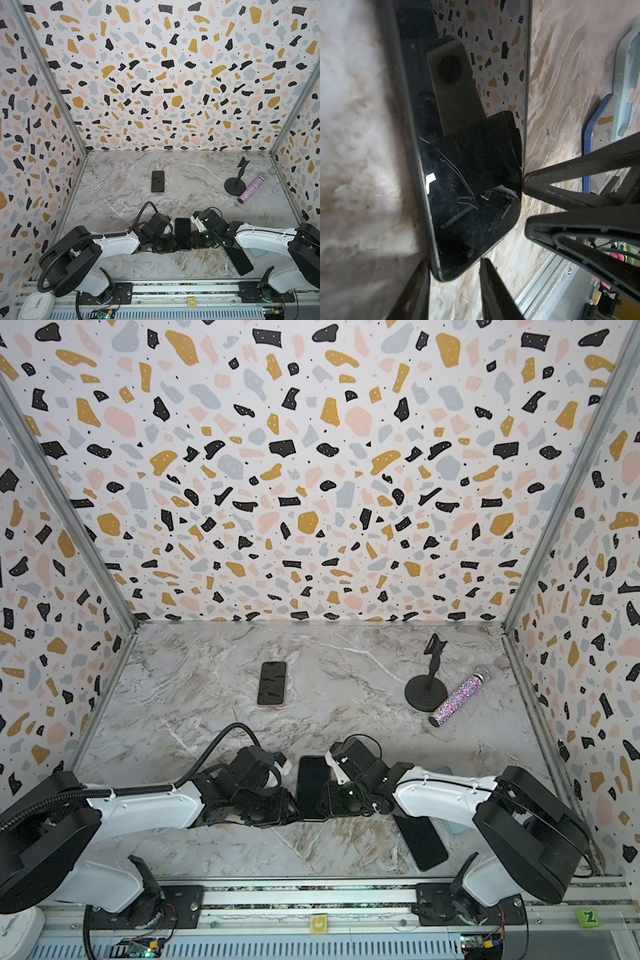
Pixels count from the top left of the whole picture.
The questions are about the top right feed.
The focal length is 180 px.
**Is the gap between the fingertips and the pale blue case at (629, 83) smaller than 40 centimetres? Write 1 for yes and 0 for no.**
1

